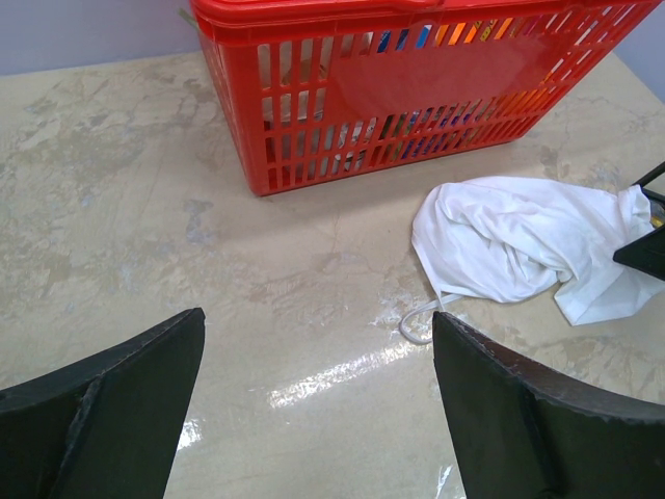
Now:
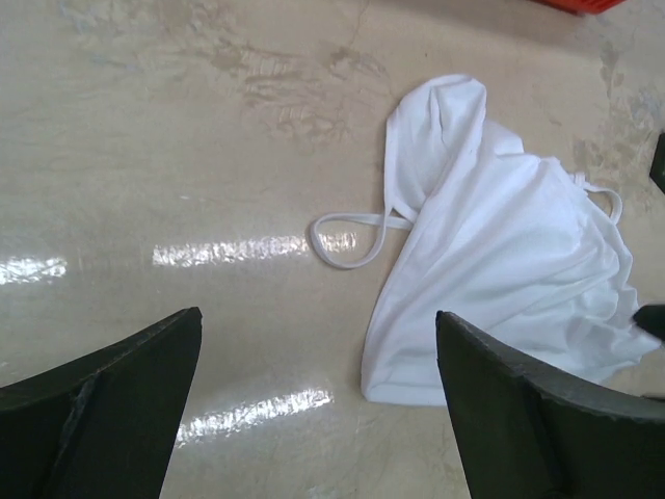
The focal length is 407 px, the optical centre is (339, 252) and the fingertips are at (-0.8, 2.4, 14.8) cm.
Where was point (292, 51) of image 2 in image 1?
[296, 271]
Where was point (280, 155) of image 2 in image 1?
[303, 342]
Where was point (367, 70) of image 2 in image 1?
[348, 261]
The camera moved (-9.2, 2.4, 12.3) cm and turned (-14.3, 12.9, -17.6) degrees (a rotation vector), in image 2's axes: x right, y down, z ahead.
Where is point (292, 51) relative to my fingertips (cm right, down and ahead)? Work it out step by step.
Same point in image 1: (296, 271)
Lens distortion: small
Corrected for the turn = (296, 271) rotated by (14.3, -12.9, 17.6) degrees = (210, 138)
Parallax in y = 138 - 51 = 87 px
Pixels from centre = 138 - 252 = -114 px
Depth = (focal length * move down - pixels from centre * move ahead) / parallax = (407 * 2.4 - (-114) * 12.3) / 87 = (976.8 - (-1402.2)) / 87 = 2379 / 87 = 27.3 cm
Right of the camera ~ -3.2 cm
Down from the camera ~ -13.7 cm
From the fingertips = (right, down, depth) - fingertips = (-3.2, -13.7, 27.3) - (-0.8, 2.4, 14.8) = (-2.4, -16.1, 12.5) cm
Would closing now pinch that exact spot? no
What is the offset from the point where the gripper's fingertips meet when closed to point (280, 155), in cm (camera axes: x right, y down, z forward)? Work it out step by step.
Same point in image 1: (303, 342)
Lens distortion: small
Corrected for the turn = (303, 342) rotated by (14.3, -12.9, 17.6) degrees = (199, 212)
Parallax in x = 199 - 280 = -81 px
Pixels from centre = 199 - 339 = -140 px
Depth = (focal length * move right - pixels from centre * move ahead) / parallax = (407 * (-9.2) - (-140) * 12.3) / (-81) = (-3744.4 - (-1722)) / (-81) = -2022.4 / (-81) = 25.0 cm
Right of the camera = (x - centre x) * depth / focal length = (280 - 339) * 25.0 / 407 = -3.6 cm
Down from the camera = (y - centre y) * depth / focal length = (155 - 252) * 25.0 / 407 = -6.0 cm
From the fingertips = (right, down, depth) - fingertips = (-3.6, -6.0, 25.0) - (-0.8, 2.4, 14.8) = (-2.8, -8.4, 10.2) cm
Would closing now pinch that exact spot? no
